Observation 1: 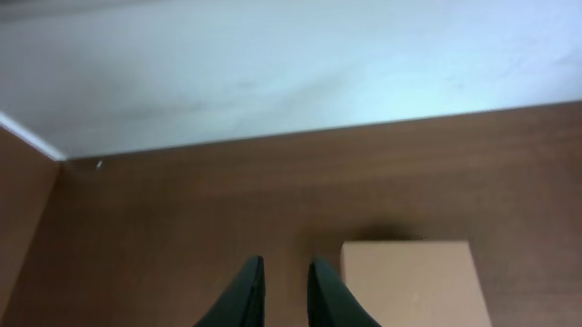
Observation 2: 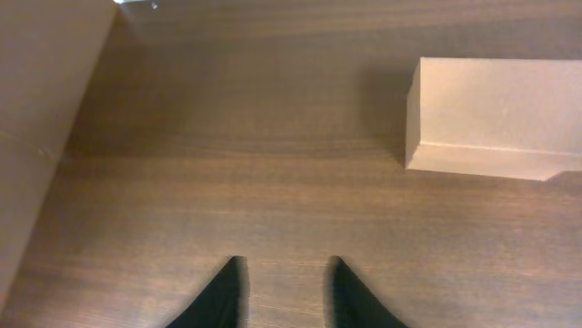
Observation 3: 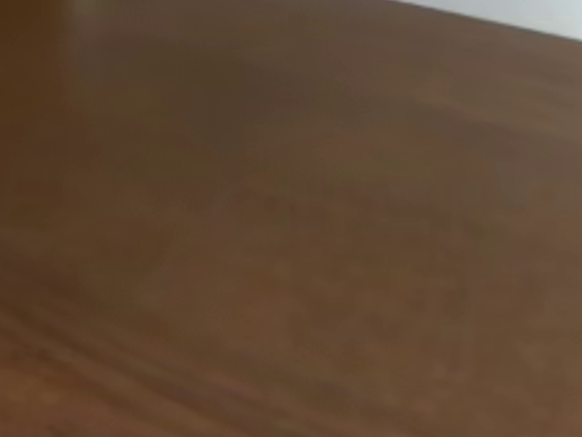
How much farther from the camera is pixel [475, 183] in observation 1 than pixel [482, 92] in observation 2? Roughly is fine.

248 mm.

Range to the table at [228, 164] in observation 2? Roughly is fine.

~516 mm.

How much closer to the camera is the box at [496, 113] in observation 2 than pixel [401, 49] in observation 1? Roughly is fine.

183 mm.

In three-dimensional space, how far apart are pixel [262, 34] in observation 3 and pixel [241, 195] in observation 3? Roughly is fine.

~199 mm.

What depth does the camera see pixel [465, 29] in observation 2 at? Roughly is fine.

~541 mm.

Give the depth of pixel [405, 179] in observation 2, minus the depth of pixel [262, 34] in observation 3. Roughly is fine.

-142 mm.

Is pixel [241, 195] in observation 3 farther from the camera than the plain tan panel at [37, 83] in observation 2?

Nope.

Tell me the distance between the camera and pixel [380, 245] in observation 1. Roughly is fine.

~478 mm.

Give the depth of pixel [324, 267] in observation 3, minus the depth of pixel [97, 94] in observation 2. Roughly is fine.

-237 mm.

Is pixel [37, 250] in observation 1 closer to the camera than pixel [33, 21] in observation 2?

Nope.

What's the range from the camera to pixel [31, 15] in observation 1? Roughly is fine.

~444 mm.

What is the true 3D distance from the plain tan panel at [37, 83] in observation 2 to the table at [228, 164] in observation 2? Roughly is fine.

~387 mm.

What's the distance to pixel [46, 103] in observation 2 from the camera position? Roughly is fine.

~552 mm.

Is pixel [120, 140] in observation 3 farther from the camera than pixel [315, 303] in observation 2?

Yep.

